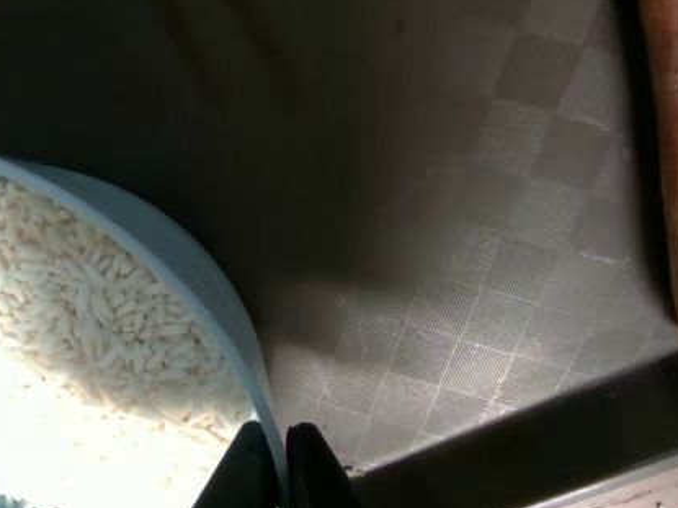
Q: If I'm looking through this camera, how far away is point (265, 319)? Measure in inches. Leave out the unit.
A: 4.7
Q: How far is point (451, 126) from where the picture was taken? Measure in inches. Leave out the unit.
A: 4.2
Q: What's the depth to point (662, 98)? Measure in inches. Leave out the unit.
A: 3.8
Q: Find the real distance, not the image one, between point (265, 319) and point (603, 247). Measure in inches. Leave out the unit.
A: 2.8
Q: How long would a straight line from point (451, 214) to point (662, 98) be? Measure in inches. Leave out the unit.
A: 1.6
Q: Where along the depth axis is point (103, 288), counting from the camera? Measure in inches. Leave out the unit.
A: 4.3
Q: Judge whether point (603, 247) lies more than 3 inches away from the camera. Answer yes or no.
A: yes
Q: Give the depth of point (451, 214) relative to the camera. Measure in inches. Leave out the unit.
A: 4.4
